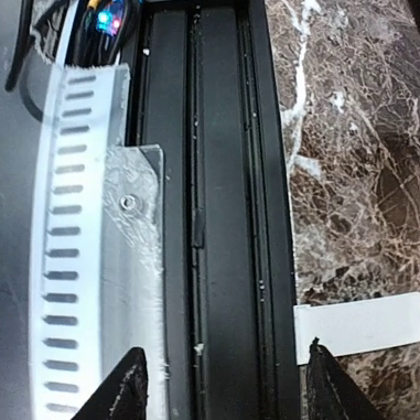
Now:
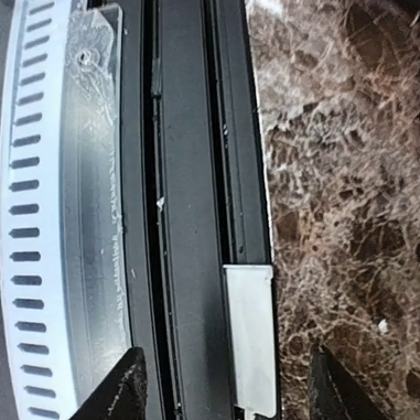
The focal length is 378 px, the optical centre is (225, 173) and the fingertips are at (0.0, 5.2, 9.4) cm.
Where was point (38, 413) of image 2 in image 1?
out of view
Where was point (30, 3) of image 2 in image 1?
[61, 121]
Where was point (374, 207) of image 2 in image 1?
[390, 357]
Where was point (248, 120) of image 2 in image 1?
[286, 283]
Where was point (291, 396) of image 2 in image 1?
out of view
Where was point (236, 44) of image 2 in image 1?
[277, 205]
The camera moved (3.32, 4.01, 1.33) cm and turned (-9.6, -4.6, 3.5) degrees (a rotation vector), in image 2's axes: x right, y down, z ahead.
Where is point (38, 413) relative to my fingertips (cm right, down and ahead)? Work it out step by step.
Same point in image 1: out of view, so can't triangulate
Depth by eye ~ 13.9 cm
Right of the camera ~ -8.9 cm
Down from the camera ~ 11.4 cm
From the fingertips = (right, down, depth) - fingertips = (-8.9, 11.4, 13.9) - (0.0, 5.2, 9.4) = (-8.9, 6.2, 4.5) cm
Between the fingers? no
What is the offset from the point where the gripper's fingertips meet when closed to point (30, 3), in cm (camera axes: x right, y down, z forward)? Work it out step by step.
Same point in image 1: (61, 121)
Lens distortion: too large to triangulate
Depth by eye ~ 17.9 cm
Right of the camera ~ -11.0 cm
Down from the camera ~ -9.5 cm
From the fingertips = (right, down, depth) - fingertips = (-11.0, -9.5, 17.9) - (0.0, 5.2, 9.4) = (-11.0, -14.7, 8.5) cm
Between the fingers? no
